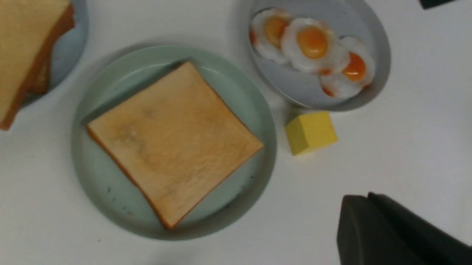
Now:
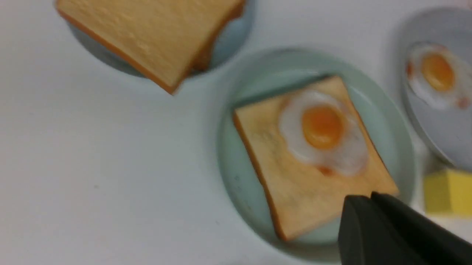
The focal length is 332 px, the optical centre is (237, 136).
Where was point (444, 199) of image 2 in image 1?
[303, 139]
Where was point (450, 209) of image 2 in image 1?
[309, 147]
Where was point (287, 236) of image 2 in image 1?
[171, 224]
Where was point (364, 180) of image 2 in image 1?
[233, 147]
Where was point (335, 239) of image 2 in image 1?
[224, 209]
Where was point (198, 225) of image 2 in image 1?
[83, 250]
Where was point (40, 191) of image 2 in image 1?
out of view
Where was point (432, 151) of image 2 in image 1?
[288, 101]
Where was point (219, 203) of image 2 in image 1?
[99, 219]
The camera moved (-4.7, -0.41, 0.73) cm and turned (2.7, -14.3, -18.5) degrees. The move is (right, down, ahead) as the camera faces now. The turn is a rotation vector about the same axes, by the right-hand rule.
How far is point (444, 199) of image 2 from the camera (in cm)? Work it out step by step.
Match in image 1: (303, 139)
Lens distortion: small
Without the rotation = (303, 139) rotated by (-2.7, 14.3, 18.5) degrees = (387, 192)
Disparity in x = 387 − 444 = -57 px
Pixels from centre = 387 − 237 = 150 px
Depth = (focal length × move right − pixels from centre × move ahead) ÷ disparity = (332 × (-4.7) − 150 × 0.73) ÷ (-57) = (-1560.4 − 109.5) ÷ (-57) = -1669.9 ÷ (-57) = 29.3 cm
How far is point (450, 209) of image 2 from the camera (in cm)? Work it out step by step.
Match in image 1: (309, 147)
Lens distortion: small
Without the rotation = (309, 147) rotated by (-2.7, 14.3, 18.5) degrees = (391, 203)
Disparity in x = 391 − 450 = -59 px
Pixels from centre = 391 − 237 = 154 px
Depth = (focal length × move right − pixels from centre × move ahead) ÷ disparity = (332 × (-4.7) − 154 × 0.73) ÷ (-59) = (-1560.4 − 112.42) ÷ (-59) = -1672.82 ÷ (-59) = 28.4 cm
